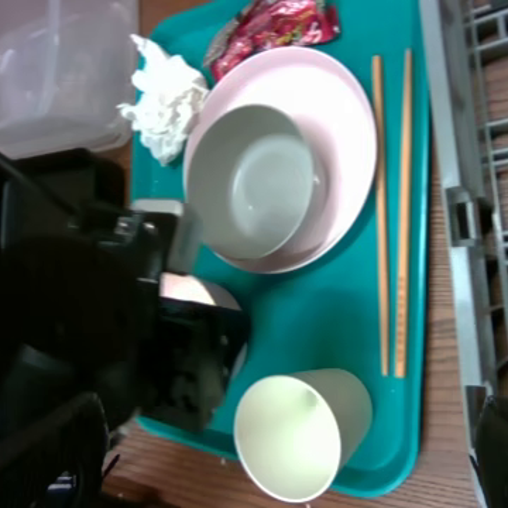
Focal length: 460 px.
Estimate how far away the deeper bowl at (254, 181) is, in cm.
36.9
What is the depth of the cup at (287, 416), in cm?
28.3
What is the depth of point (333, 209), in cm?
35.6
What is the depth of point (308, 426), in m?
0.297
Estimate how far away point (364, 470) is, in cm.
34.1
